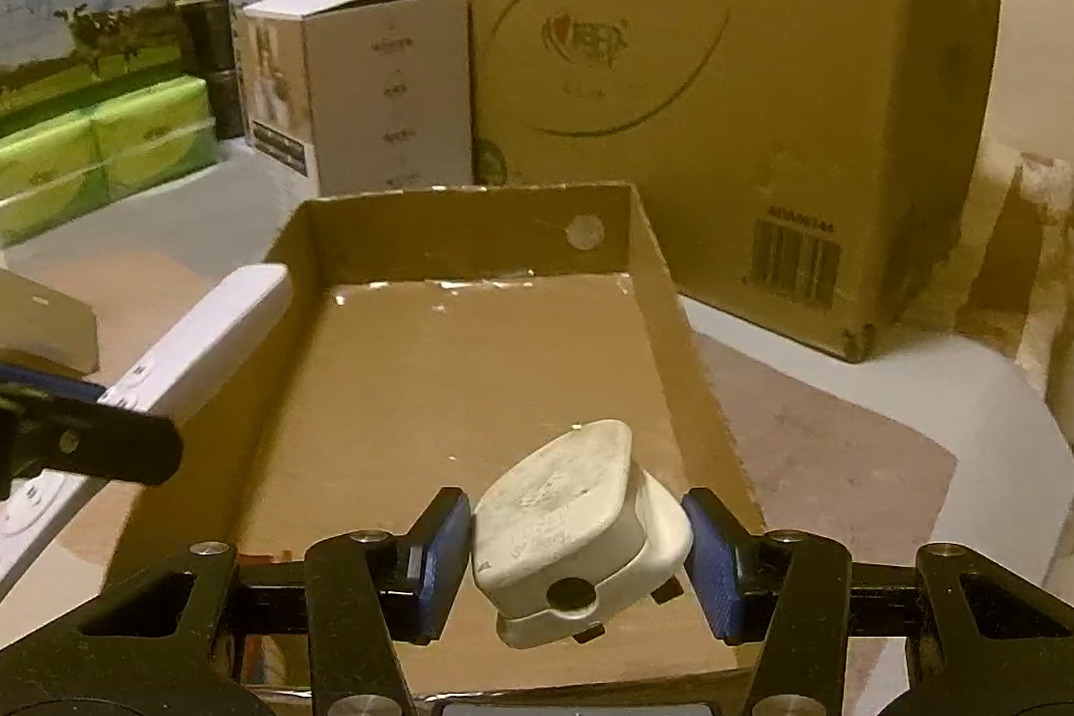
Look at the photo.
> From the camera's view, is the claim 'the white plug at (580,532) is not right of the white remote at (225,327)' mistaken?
yes
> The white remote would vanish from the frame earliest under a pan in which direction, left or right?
right
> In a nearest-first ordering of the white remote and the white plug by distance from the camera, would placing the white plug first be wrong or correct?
correct
